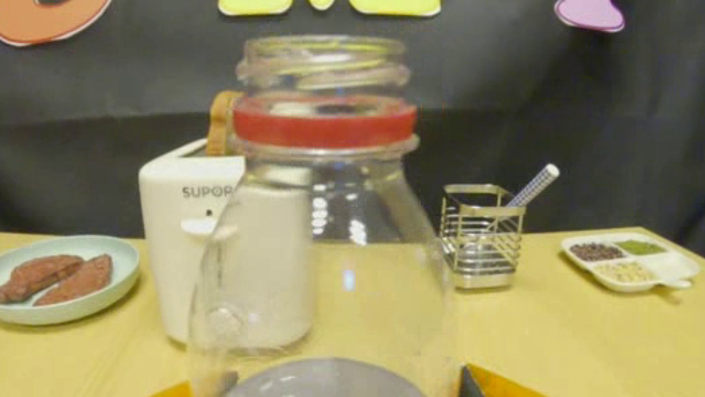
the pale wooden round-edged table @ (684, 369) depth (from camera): 26.4 cm
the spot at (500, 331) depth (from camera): 35.5 cm
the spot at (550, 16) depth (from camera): 63.9 cm
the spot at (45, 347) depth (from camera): 30.1 cm
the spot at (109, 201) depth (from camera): 64.0 cm
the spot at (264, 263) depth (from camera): 8.6 cm
